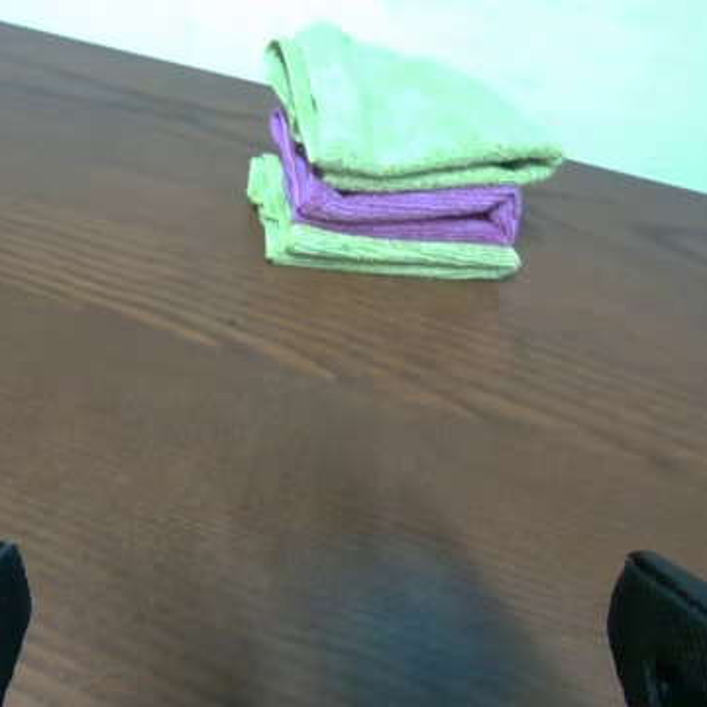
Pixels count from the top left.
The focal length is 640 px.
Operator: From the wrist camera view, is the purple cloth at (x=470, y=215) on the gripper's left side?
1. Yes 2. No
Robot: 2
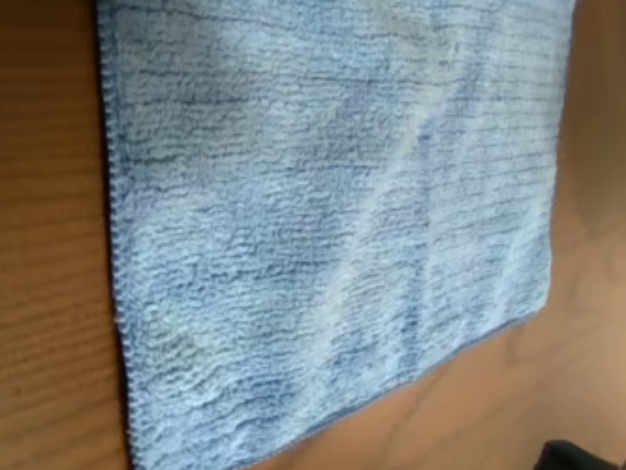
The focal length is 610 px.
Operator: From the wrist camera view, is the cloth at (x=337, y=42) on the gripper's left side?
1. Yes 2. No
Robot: 2
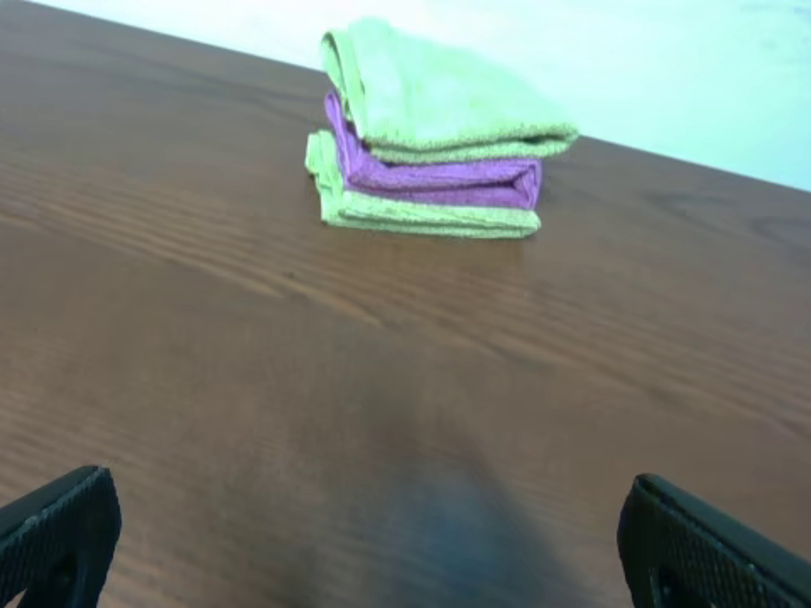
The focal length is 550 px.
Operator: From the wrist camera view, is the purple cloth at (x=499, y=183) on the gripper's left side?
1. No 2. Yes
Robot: 1
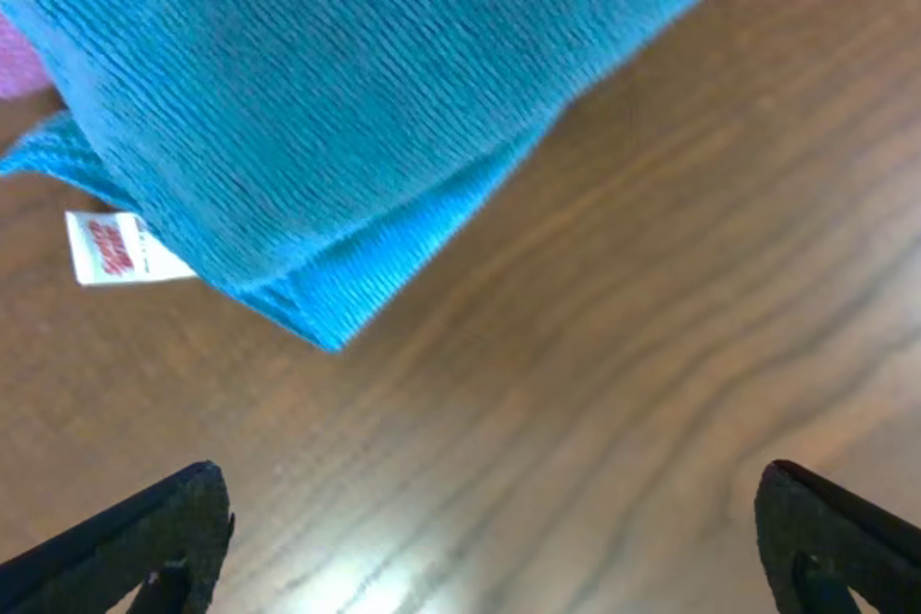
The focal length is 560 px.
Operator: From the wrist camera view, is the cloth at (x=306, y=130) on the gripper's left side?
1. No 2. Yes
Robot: 2
